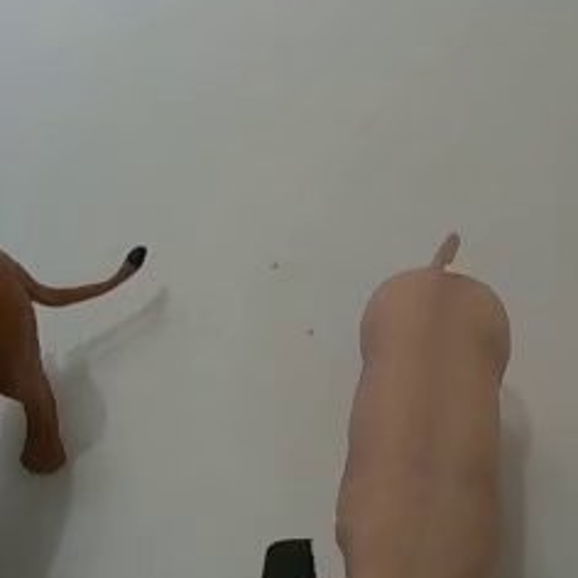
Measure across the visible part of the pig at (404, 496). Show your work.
Real span ≈ 2.9 cm
Opposite edges: (340, 482), (498, 517)
Apparent span = √((498 − 340)² + (517 − 482)²) = 162 px
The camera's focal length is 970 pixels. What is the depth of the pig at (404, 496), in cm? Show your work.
Distance = focal length × real span ÷ apparent span = 970 × 2.9 ÷ 162 = 17.4 cm
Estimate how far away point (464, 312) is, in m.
0.183
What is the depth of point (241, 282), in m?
0.250
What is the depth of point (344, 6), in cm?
33.3
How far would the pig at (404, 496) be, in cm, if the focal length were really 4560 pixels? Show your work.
Distance = focal length × real span ÷ apparent span = 4560 × 2.9 ÷ 162 = 81.6 cm
